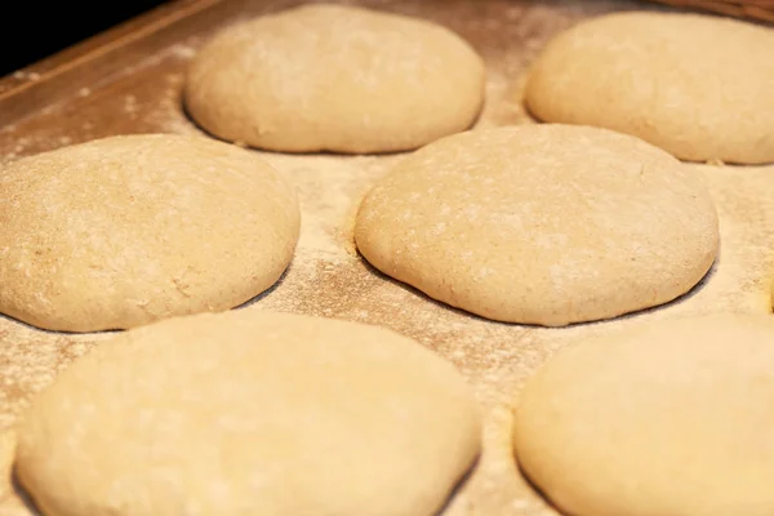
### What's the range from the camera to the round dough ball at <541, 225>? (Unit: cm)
~54.3 centimeters

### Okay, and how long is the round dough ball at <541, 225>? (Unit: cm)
~14.5 centimeters

